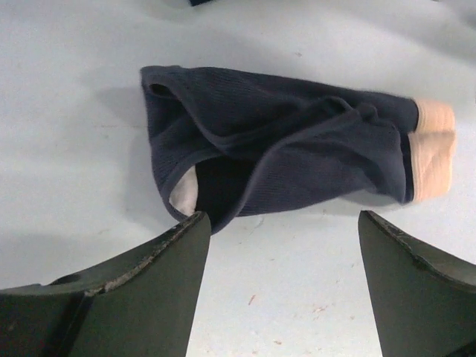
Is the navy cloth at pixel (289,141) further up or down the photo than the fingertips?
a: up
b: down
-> a
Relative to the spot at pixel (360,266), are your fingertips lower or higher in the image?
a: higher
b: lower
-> a
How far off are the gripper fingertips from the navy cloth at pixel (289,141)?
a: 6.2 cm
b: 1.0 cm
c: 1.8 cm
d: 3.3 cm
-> a
